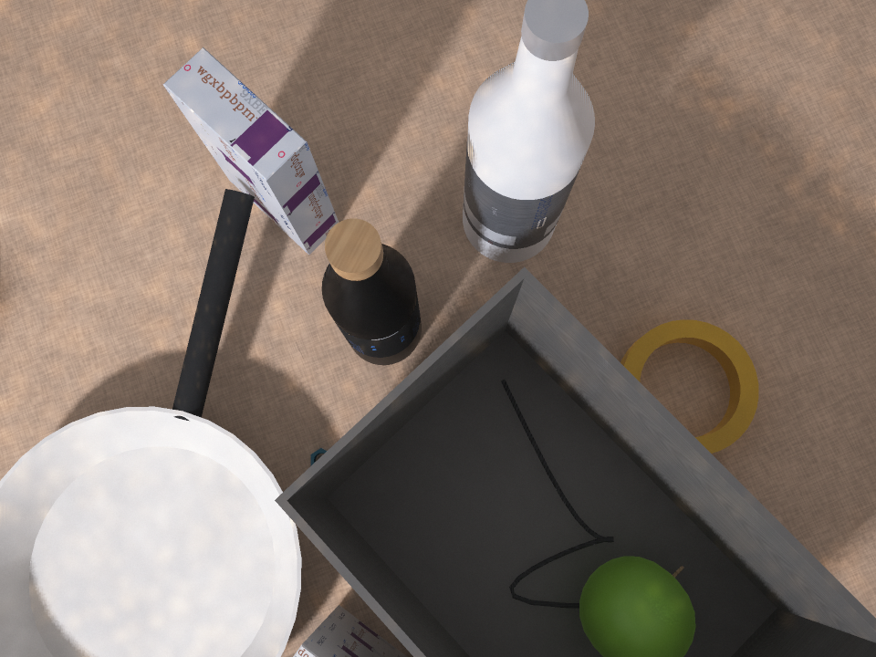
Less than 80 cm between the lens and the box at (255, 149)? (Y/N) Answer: Y
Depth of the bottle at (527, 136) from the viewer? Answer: 47 cm
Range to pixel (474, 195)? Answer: 58 cm
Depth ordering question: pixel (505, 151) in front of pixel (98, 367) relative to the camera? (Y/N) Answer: Y
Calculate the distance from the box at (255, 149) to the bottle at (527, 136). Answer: 17 cm
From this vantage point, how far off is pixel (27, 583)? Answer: 63 cm
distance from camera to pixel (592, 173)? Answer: 70 cm
